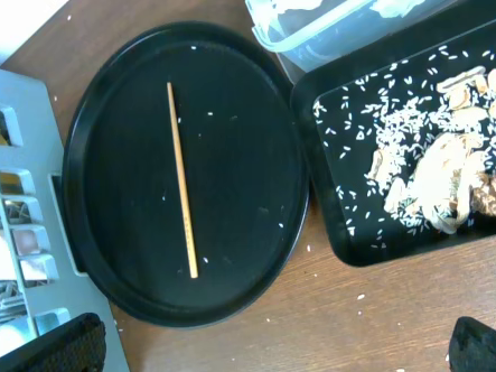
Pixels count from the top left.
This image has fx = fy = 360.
how far to the shallow black rectangular tray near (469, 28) from gripper tips in each direction
[A] right: 170 mm, then up: 78 mm, then forward: 284 mm
[B] left: 170 mm, then up: 78 mm, then forward: 284 mm
[C] right: 170 mm, then down: 78 mm, then forward: 284 mm
[D] left: 170 mm, then down: 78 mm, then forward: 284 mm
A
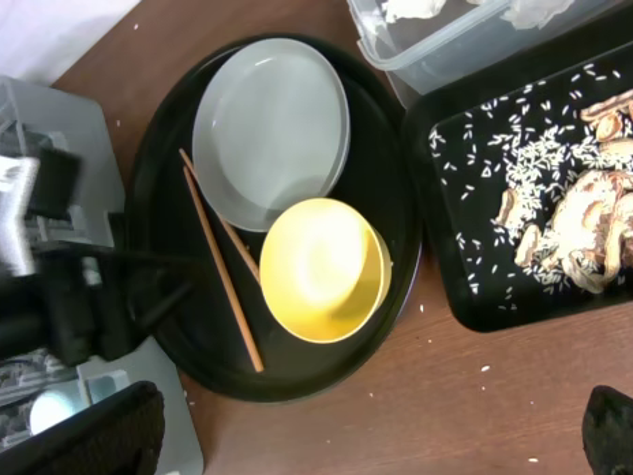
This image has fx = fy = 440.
how far to the shallow black rectangular tray near (622, 42) from gripper tips in each direction
[A] right: 181 mm, then down: 72 mm, then forward: 281 mm
[B] right: 181 mm, then up: 72 mm, then forward: 281 mm
[C] left: 181 mm, then down: 72 mm, then forward: 281 mm
[D] left: 181 mm, then up: 72 mm, then forward: 281 mm
B
